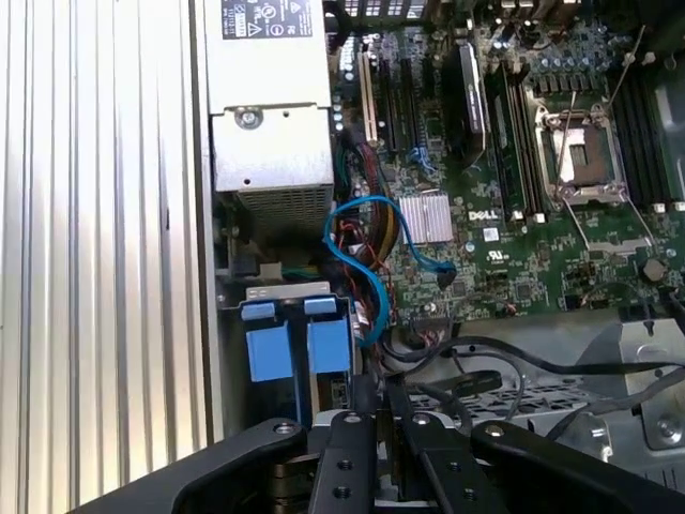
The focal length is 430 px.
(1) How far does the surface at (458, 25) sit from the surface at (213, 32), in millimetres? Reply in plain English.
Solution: The estimated distance from the surface at (458, 25) to the surface at (213, 32) is 208 millimetres.
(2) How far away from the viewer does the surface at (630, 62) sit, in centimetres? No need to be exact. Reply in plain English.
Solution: From the viewpoint of this photo, the surface at (630, 62) is 39 centimetres away.
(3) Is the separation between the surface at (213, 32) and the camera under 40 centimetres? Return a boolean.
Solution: true
